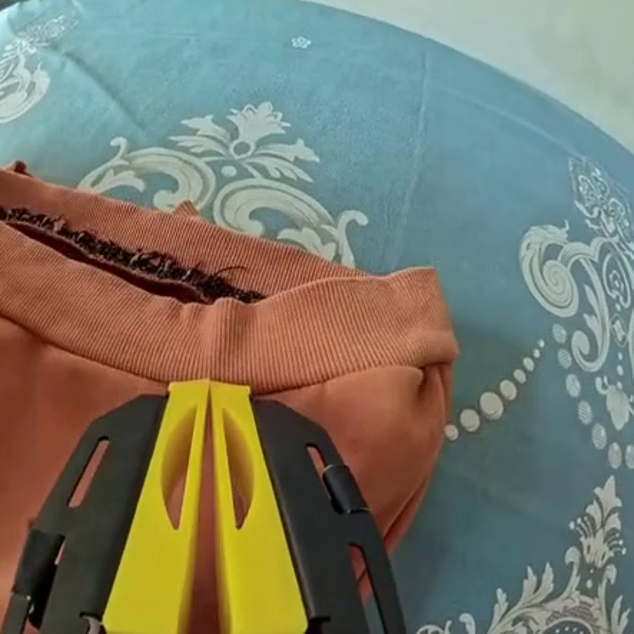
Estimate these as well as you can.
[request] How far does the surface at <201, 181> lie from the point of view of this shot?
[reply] 14.8 in
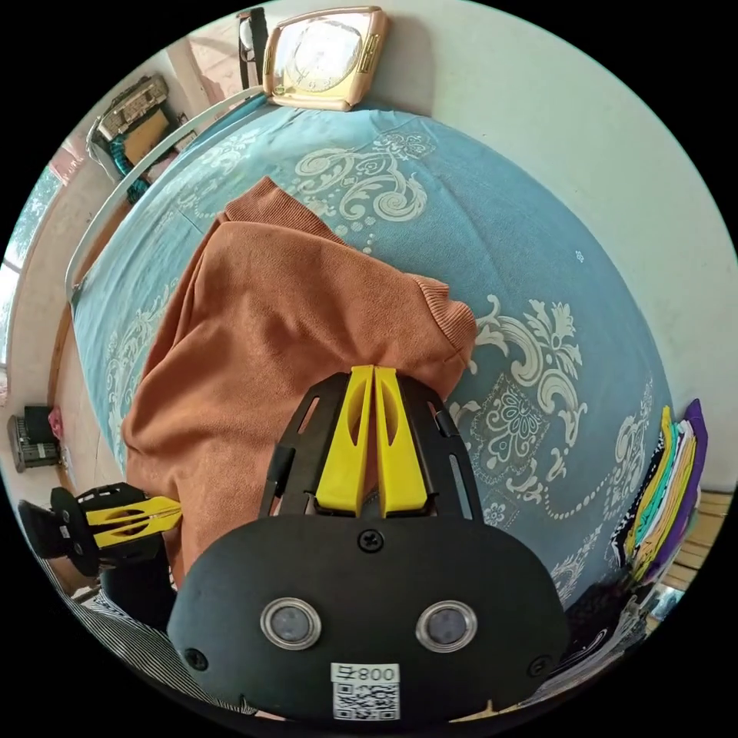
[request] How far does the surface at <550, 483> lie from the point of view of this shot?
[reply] 10.1 in
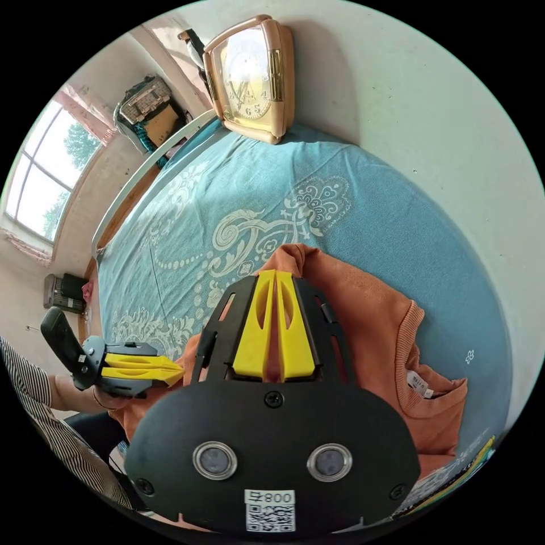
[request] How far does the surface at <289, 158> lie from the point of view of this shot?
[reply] 13.4 in
